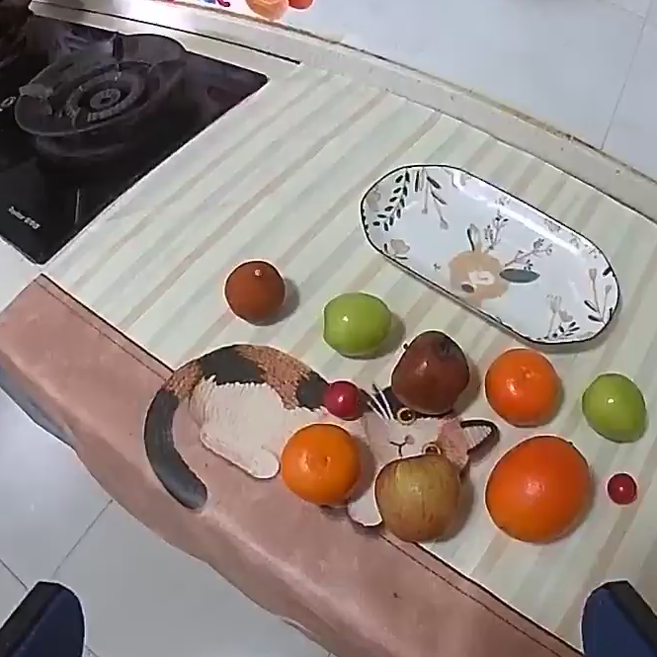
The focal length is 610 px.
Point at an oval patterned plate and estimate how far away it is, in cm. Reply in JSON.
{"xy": [483, 246], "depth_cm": 59.8}
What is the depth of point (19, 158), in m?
0.70
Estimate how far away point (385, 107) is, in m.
0.71
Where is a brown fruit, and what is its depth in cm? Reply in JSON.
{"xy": [434, 371], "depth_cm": 47.7}
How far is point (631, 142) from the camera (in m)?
0.58
